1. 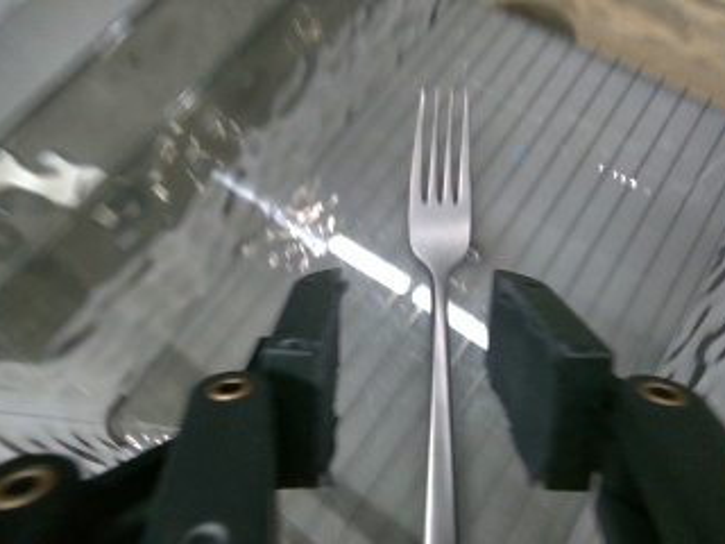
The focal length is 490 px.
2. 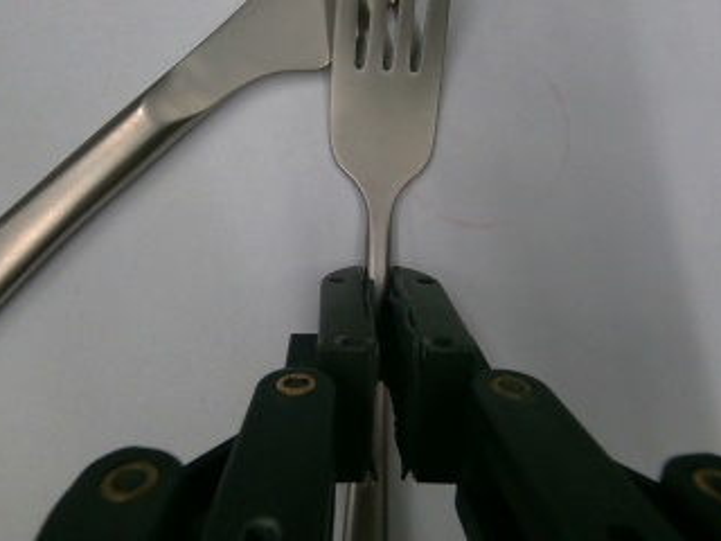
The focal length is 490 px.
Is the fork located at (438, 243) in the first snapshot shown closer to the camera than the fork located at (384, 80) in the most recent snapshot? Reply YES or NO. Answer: NO
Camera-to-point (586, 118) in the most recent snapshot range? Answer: 11.1 cm
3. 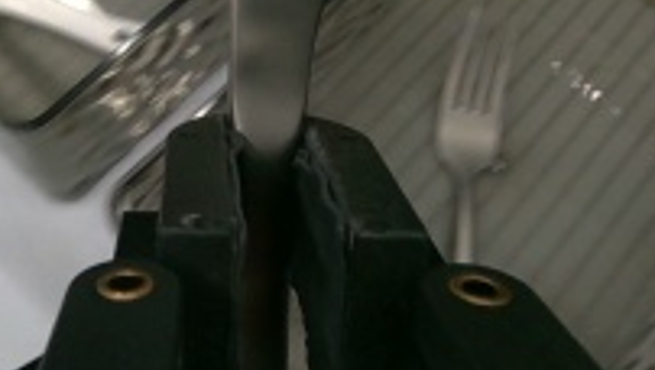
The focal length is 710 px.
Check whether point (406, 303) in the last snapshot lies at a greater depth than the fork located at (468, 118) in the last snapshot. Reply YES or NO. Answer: NO
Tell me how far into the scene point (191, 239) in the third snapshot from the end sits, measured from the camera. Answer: 19.2 cm
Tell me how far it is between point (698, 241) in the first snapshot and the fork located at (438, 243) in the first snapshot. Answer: 9.6 cm
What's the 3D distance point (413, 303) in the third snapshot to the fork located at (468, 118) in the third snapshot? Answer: 22.3 cm
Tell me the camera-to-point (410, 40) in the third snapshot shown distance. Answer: 30.4 cm
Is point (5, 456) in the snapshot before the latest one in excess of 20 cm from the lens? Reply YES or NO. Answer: NO
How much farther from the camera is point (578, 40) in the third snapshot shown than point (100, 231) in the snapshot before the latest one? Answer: 21.9 cm
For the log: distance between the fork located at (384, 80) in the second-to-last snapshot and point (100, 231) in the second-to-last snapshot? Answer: 6.6 cm
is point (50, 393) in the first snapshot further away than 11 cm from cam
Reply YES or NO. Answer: YES
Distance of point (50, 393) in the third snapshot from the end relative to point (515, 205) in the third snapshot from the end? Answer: 18.3 cm
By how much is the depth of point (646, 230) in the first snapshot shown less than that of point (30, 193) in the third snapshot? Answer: 7.0 cm
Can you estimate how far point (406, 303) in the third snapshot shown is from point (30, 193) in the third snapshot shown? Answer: 21.2 cm
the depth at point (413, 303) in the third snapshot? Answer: 7.8 cm
